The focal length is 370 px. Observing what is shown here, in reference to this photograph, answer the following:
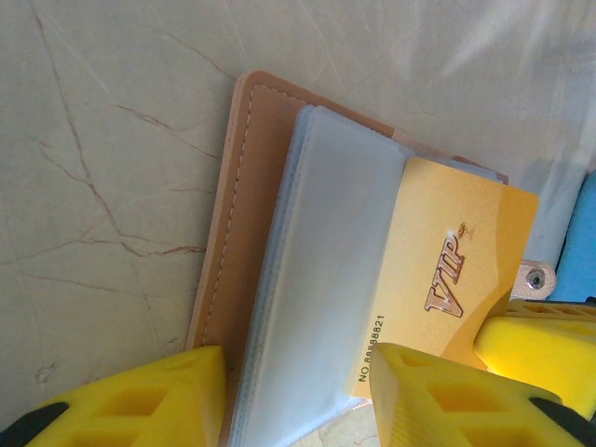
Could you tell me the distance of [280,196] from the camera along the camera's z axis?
0.287 feet

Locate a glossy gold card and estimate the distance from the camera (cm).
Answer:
(452, 270), 12.4 cm

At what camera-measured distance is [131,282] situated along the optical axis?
77 mm

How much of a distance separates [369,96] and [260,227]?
5.7cm

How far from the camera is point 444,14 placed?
5.16 inches

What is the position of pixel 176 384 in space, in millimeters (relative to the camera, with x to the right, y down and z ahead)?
(-22, 30, 69)

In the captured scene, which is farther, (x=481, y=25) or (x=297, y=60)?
(x=481, y=25)

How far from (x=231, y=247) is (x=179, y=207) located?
0.051ft

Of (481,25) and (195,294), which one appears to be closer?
(195,294)

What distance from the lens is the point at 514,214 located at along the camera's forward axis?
12.9cm

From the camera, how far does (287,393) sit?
3.88 inches

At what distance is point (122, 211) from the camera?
73mm

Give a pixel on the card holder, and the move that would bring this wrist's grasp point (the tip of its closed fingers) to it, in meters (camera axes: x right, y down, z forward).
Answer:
(244,223), offset (-0.012, -0.035, -0.005)

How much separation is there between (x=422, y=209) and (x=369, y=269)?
0.088 feet

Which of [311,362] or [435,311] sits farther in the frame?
[435,311]

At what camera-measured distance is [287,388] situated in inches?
3.86

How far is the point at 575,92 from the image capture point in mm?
252

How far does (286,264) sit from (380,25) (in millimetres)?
79

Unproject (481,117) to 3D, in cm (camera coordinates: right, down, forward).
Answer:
(8.7, -4.9, 16.7)
